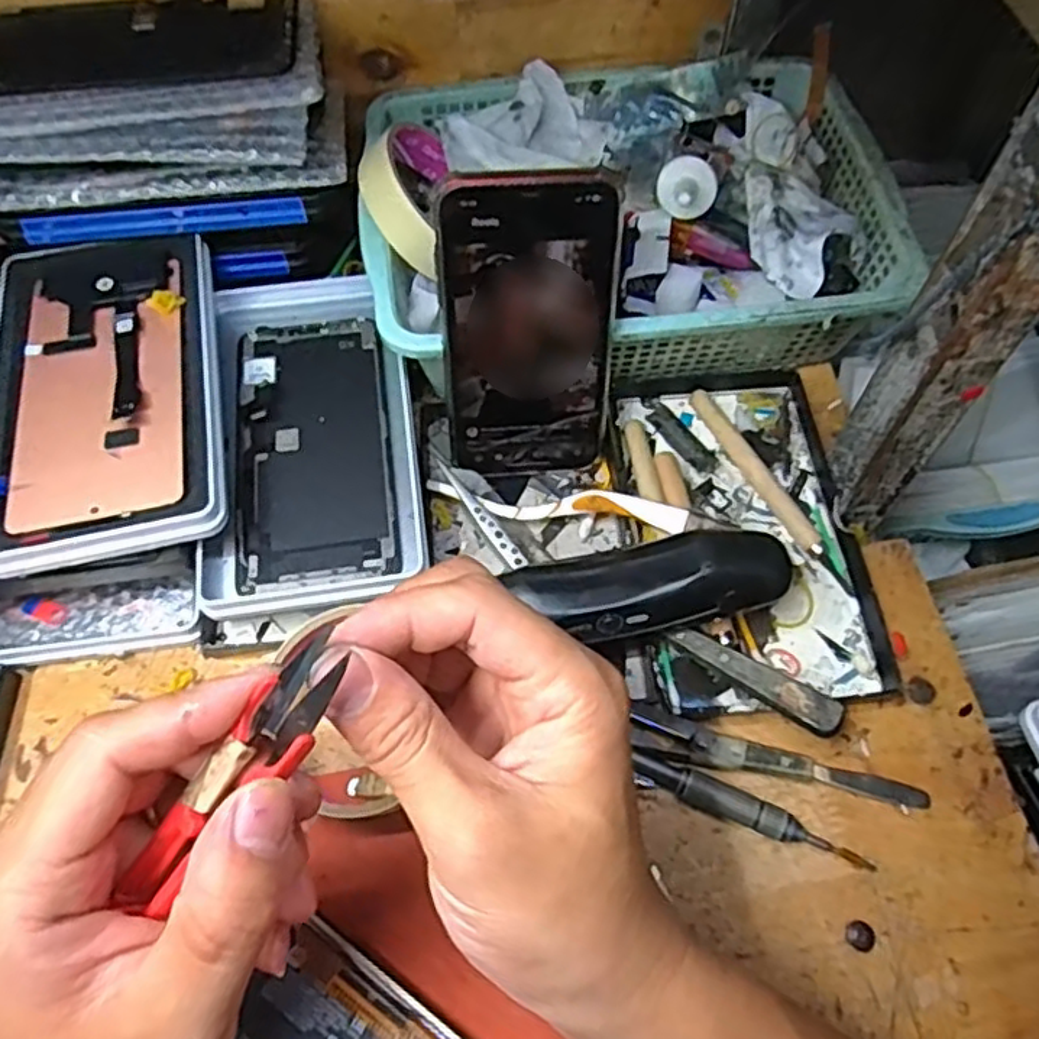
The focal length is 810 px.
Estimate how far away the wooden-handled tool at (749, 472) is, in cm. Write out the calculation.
Edges: (692, 393), (821, 554)
True span across the view ≈ 10.7 cm
Apparent span = √((821 - 692)² + (554 - 393)²) = 206 px
Depth = focal length · true span / apparent span = 810 · 10.7 / 206 = 42.1 cm
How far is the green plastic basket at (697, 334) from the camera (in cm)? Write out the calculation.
Edges: (359, 244), (906, 205)
True span across the view ≈ 30.2 cm
Apparent span = √((906 - 359)² + (244 - 205)²) = 548 px
Depth = focal length · true span / apparent span = 810 · 30.2 / 548 = 44.6 cm
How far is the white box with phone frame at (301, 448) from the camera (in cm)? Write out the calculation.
Edges: (314, 281), (314, 611)
True span across the view ≈ 16.4 cm
Apparent span = 611 - 281 = 330 px
Depth = focal length · true span / apparent span = 810 · 16.4 / 330 = 40.3 cm
